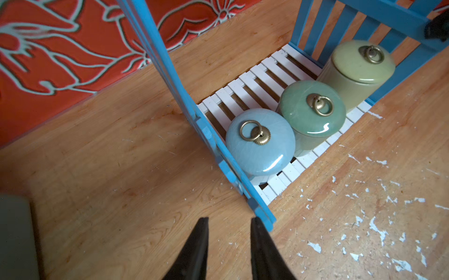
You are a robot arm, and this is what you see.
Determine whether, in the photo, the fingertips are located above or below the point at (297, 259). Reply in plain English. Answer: The fingertips appear above the point at (297, 259) in the photo.
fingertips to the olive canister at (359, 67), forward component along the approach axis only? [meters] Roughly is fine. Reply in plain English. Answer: For the fingertips to be even with the olive canister at (359, 67), the arm must advance 0.16 meters.
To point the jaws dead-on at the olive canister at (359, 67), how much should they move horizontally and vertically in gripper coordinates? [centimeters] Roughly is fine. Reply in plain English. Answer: In the gripper's frame, pointing the fingers straight at the olive canister at (359, 67) calls for a shift of 18 centimeters to the right and 7 centimeters up.
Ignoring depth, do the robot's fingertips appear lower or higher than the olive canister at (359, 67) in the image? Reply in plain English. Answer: In the image, the robot's fingertips appear lower than the olive canister at (359, 67).
